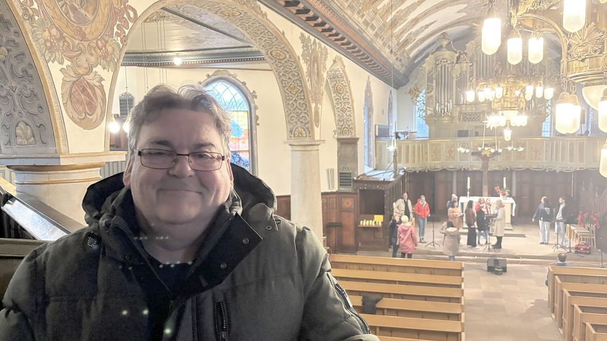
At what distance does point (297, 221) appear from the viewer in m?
9.61

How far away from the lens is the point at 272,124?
45.2 feet

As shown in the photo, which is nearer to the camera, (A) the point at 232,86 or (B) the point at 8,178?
(B) the point at 8,178

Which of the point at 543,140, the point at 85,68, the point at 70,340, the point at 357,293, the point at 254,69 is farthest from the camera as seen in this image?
the point at 543,140

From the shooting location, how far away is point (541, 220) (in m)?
14.2

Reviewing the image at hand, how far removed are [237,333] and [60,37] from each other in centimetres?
325

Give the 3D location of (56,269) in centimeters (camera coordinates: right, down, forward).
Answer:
(-66, 26, 119)

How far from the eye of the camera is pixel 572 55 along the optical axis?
4020mm

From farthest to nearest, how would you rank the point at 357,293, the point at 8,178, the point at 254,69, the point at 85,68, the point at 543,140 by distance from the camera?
the point at 543,140, the point at 254,69, the point at 8,178, the point at 357,293, the point at 85,68

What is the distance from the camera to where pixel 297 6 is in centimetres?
749

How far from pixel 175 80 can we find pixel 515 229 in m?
13.5

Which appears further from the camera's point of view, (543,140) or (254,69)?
(543,140)

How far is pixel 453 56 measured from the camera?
57.0 ft

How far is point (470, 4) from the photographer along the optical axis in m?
14.9

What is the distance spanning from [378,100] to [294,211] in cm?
953

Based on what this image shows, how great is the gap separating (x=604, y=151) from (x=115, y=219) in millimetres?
3943

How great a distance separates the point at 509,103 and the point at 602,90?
13.5 feet

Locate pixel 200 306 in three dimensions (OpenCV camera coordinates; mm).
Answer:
(-274, 363, 1190)

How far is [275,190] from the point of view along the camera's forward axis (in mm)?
13773

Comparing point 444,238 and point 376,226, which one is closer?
point 444,238

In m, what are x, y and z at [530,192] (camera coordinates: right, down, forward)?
(9.70, 0.92, 19.05)

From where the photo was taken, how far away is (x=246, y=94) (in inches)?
531

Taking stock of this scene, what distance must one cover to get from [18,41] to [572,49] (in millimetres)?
4597
